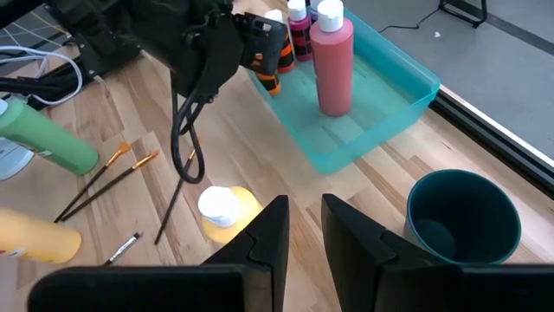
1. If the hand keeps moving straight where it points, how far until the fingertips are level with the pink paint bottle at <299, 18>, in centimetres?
~37.3 cm
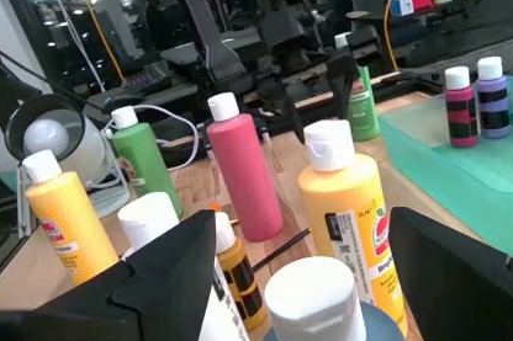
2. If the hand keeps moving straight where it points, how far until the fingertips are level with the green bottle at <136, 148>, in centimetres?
~37.7 cm
